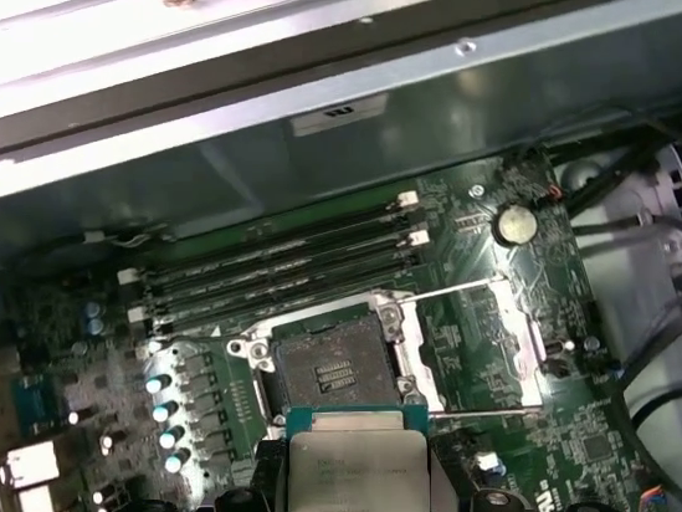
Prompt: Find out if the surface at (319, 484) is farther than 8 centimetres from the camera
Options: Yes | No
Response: Yes

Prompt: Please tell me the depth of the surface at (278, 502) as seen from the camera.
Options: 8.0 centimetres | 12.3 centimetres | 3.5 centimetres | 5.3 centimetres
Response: 12.3 centimetres

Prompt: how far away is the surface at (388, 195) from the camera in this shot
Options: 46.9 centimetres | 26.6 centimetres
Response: 26.6 centimetres

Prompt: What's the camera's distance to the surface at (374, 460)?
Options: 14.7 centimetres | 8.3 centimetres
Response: 14.7 centimetres

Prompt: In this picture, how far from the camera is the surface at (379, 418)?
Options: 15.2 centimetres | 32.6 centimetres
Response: 15.2 centimetres

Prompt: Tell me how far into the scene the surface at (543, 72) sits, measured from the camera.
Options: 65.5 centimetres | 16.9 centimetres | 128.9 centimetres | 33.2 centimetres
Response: 16.9 centimetres

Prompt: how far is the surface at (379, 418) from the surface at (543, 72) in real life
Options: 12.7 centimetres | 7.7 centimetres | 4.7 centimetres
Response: 12.7 centimetres

